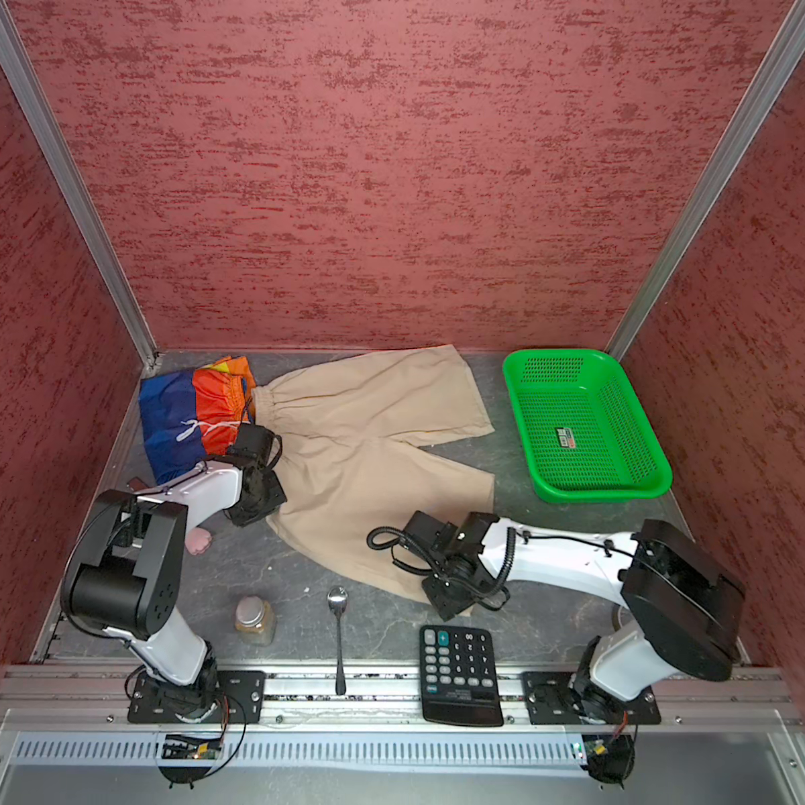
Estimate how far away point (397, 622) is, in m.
0.831
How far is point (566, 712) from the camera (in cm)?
73.9
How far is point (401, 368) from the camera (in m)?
1.187
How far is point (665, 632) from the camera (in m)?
0.463
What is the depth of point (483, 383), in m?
1.187
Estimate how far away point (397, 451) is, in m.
1.029
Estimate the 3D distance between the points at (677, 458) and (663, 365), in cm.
21.0
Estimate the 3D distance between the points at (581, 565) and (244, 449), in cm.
50.7
